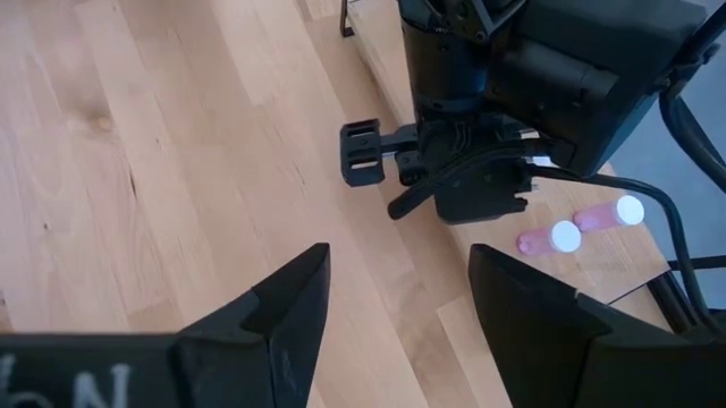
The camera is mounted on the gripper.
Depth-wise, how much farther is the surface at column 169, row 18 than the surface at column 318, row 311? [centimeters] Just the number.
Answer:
33.1
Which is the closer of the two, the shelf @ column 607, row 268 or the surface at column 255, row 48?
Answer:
shelf @ column 607, row 268
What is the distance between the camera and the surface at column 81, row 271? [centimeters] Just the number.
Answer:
35.7
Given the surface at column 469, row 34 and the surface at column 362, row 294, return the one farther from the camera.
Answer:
surface at column 362, row 294
